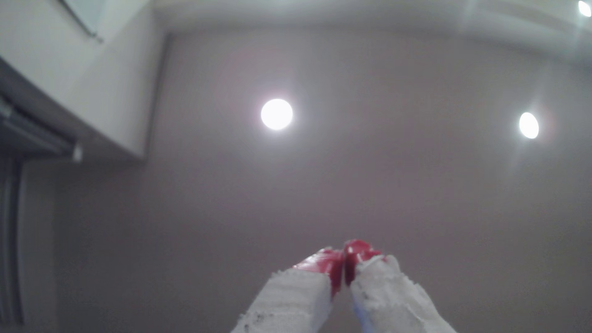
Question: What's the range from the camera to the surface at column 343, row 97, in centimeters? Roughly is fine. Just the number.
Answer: 103

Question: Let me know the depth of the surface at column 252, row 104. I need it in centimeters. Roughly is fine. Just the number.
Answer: 103

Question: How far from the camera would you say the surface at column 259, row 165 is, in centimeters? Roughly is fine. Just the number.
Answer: 99

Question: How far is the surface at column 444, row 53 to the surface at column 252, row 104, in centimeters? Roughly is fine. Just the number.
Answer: 60

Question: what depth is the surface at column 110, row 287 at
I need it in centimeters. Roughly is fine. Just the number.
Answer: 93

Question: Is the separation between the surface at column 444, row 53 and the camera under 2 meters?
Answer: Yes

